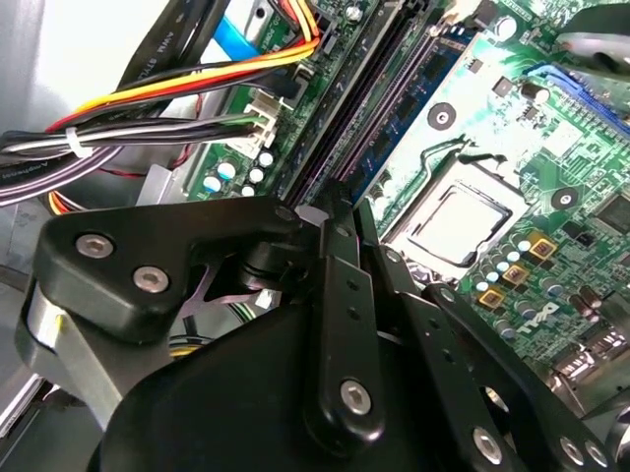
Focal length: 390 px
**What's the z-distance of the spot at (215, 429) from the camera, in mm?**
56 mm

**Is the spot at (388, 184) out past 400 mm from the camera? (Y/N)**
N

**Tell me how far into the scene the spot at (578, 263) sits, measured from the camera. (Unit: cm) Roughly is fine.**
20 cm

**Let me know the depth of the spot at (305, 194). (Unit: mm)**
175 mm

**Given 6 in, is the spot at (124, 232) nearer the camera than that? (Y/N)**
Y

